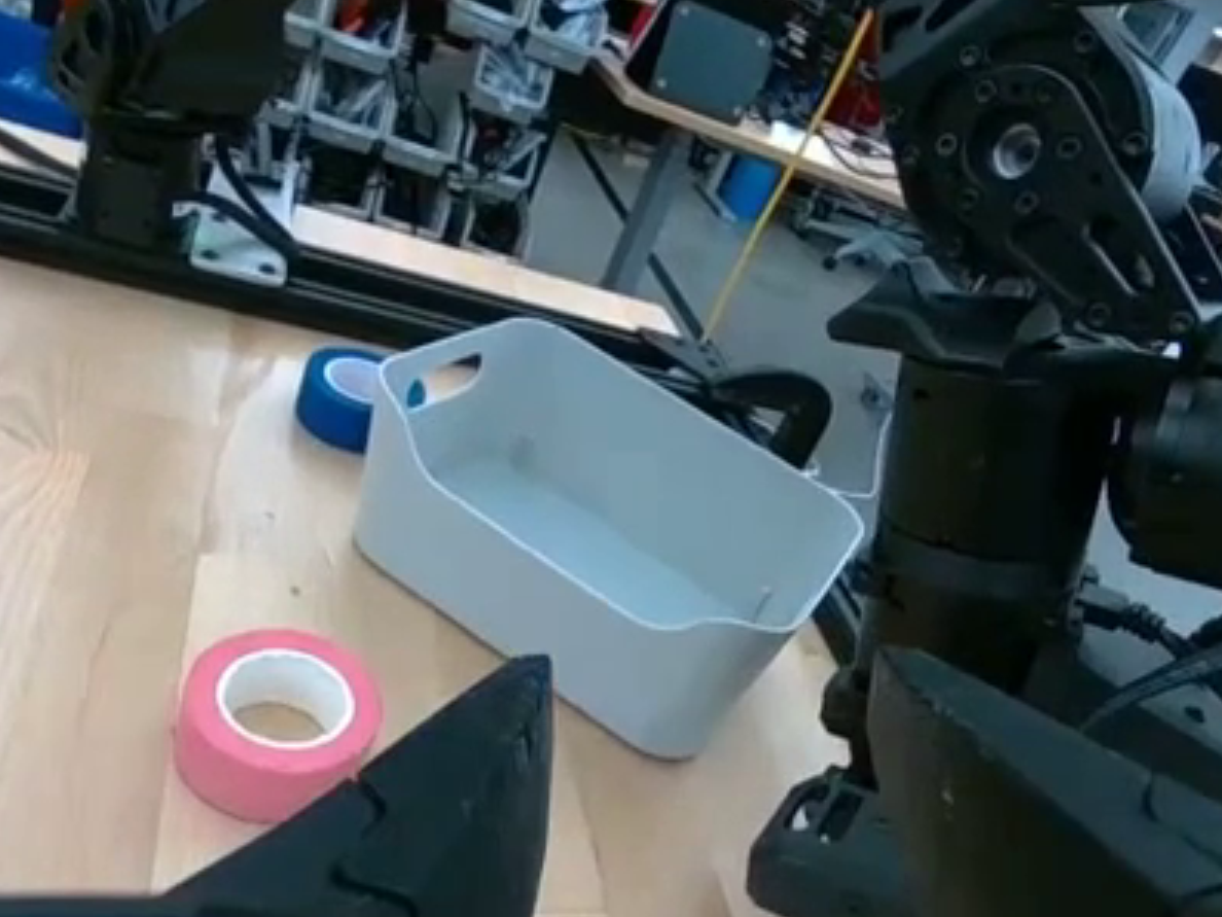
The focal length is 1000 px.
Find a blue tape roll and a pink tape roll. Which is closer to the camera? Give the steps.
Blue tape roll: at (337, 387), depth ≈ 48.2 cm
Pink tape roll: at (254, 773), depth ≈ 29.7 cm
Depths: 29.7 < 48.2
Closer to the camera: pink tape roll
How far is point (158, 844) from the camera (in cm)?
29.0
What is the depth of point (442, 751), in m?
0.079
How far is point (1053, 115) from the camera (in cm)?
22.0
